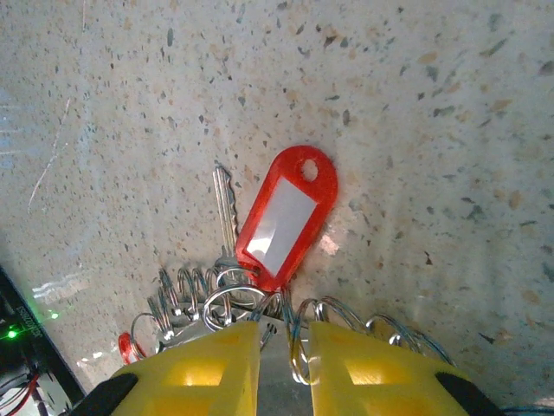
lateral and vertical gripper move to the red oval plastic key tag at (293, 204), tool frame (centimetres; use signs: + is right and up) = (0.3, 3.1)
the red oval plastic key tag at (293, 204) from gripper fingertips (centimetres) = 3.7
